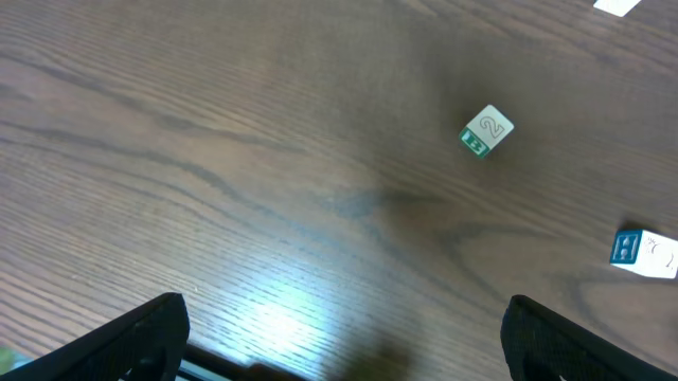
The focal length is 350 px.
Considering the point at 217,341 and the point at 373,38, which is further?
the point at 373,38

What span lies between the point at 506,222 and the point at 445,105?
4.90 inches

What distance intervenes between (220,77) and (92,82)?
140 millimetres

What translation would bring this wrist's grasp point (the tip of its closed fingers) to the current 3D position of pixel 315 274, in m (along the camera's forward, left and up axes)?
(0.217, 0.023, -0.042)

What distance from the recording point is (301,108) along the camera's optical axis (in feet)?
1.120

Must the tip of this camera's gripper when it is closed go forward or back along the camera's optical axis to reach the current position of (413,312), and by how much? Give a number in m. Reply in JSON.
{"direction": "forward", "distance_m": 0.206}

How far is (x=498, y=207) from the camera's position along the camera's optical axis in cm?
31.3

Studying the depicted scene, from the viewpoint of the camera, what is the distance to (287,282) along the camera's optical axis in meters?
0.313

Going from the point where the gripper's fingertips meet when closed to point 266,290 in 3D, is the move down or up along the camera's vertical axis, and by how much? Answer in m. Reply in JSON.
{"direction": "down", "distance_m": 0.057}

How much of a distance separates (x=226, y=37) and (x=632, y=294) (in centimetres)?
45.4

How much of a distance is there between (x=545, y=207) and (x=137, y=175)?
0.390 meters

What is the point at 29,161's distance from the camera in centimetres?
34.9

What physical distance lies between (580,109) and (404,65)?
0.567ft

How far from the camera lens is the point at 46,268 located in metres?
0.328

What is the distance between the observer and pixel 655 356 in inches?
11.17

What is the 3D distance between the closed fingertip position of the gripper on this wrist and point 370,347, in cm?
22.9

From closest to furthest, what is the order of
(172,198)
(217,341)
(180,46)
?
1. (217,341)
2. (172,198)
3. (180,46)

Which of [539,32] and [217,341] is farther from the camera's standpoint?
[539,32]

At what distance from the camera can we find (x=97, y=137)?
349mm

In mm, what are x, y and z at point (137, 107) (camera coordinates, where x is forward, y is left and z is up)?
(352, 211, 86)

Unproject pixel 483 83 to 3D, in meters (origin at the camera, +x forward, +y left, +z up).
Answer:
(0.335, -0.139, 0.106)

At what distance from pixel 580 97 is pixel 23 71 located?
1.883 feet

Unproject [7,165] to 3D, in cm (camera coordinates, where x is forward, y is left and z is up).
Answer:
(34.9, 34.2, 2.6)

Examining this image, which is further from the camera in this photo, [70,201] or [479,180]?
[70,201]

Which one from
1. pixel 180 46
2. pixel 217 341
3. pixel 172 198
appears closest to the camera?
pixel 217 341

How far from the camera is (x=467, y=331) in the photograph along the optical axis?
0.296m

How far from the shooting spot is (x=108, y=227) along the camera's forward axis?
0.332 metres
